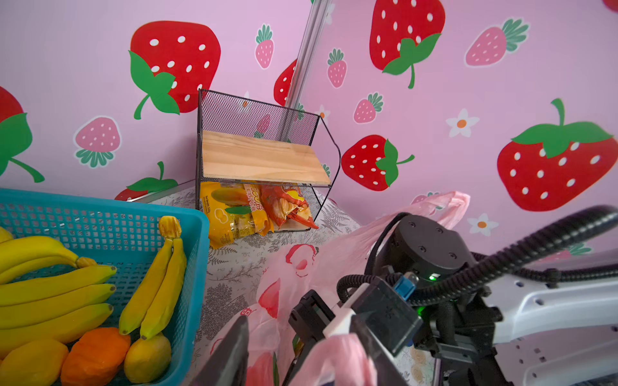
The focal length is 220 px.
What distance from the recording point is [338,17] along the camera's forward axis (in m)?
0.603

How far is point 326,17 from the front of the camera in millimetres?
620

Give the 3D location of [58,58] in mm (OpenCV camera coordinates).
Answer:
(-345, -193, 308)

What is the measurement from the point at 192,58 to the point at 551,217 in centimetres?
85.5

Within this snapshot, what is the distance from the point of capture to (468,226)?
1.951 ft

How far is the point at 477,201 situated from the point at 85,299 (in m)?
0.818

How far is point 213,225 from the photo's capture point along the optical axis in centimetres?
44.4

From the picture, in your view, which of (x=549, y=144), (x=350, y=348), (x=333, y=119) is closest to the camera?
(x=350, y=348)

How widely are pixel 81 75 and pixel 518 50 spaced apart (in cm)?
78.7

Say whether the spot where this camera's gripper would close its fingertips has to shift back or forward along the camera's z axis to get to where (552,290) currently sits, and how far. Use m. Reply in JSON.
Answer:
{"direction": "forward", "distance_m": 0.109}

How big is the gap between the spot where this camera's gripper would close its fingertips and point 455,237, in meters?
0.183

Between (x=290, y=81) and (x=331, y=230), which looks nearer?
(x=331, y=230)

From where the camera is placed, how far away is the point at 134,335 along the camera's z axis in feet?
1.085

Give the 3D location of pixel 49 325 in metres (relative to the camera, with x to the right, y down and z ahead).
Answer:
(-0.330, 0.151, 0.282)

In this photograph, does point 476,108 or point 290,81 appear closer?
point 476,108

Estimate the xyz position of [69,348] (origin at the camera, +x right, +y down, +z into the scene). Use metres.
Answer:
(-0.310, 0.183, 0.288)

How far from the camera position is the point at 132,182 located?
493 millimetres

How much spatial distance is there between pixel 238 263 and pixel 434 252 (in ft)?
1.320

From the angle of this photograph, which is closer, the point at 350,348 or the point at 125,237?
the point at 350,348

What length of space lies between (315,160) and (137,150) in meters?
0.403

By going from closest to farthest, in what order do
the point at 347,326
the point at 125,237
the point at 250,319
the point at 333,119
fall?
the point at 347,326, the point at 250,319, the point at 125,237, the point at 333,119

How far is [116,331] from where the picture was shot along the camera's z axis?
0.291 meters

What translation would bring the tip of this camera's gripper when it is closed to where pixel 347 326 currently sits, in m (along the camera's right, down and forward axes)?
(0.025, 0.009, 0.018)

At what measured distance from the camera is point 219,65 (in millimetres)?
502

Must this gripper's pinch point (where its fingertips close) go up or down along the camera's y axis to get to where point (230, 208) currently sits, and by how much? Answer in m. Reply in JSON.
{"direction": "up", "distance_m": 0.038}

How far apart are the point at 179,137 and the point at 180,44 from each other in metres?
0.187

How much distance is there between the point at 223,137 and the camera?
1.633 ft
